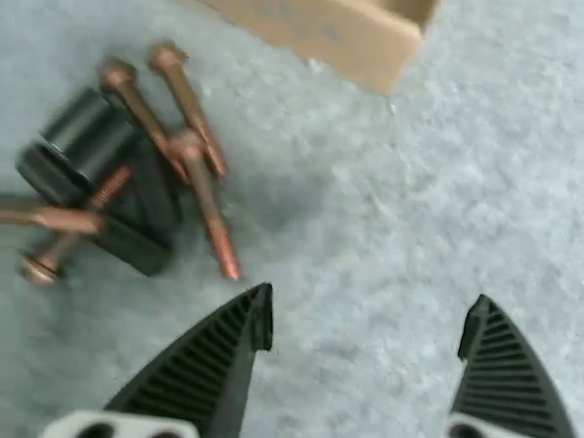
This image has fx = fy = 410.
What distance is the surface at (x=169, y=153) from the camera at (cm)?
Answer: 21 centimeters
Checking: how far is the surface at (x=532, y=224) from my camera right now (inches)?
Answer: 9 inches
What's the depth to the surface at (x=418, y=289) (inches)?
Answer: 8 inches
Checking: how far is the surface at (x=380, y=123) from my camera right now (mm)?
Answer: 225 millimeters
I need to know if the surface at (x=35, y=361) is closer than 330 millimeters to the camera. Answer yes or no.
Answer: Yes
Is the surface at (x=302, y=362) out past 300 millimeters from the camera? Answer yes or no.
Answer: No
